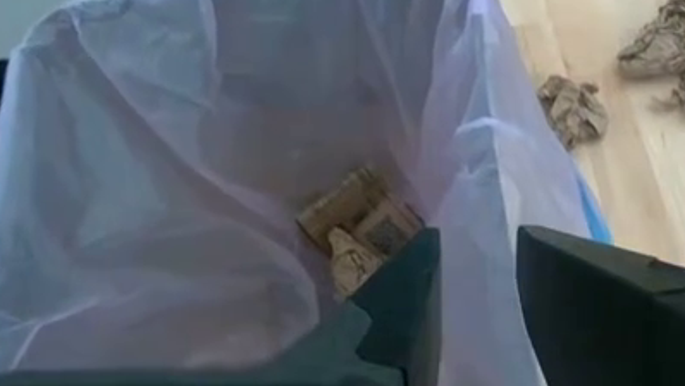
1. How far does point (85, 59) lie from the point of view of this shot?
Depth: 24.7 centimetres.
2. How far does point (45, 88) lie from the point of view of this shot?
Depth: 24.0 centimetres.
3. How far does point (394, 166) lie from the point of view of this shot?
Depth: 33.9 centimetres.
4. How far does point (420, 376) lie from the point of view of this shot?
Depth: 7.6 centimetres.
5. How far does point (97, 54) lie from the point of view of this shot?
Depth: 24.8 centimetres.
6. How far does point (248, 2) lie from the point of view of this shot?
Depth: 23.8 centimetres.
